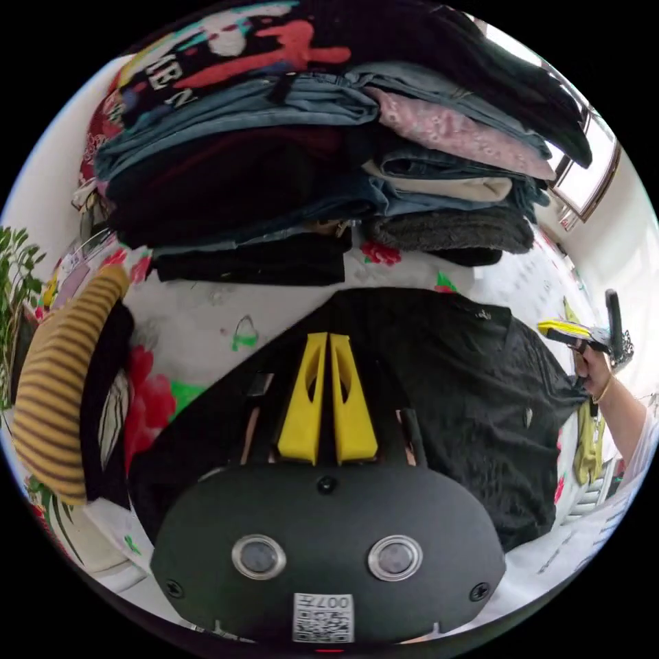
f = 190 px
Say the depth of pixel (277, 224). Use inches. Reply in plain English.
From the viewpoint of this photo, pixel (277, 224) is 7.6 inches away.
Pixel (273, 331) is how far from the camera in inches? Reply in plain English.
The camera sees pixel (273, 331) at a depth of 8.5 inches.
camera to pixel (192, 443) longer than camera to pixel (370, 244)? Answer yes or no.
no
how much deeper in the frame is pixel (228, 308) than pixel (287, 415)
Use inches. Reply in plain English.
The difference in camera distance, pixel (228, 308) minus pixel (287, 415), is 6.0 inches.
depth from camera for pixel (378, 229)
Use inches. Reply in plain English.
From the lens, pixel (378, 229) is about 10.3 inches away.
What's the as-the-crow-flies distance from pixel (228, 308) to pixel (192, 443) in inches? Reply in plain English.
The distance of pixel (228, 308) from pixel (192, 443) is about 6.4 inches.
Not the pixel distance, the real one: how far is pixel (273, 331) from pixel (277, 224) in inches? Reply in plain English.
distance from pixel (273, 331) to pixel (277, 224) is roughly 4.8 inches
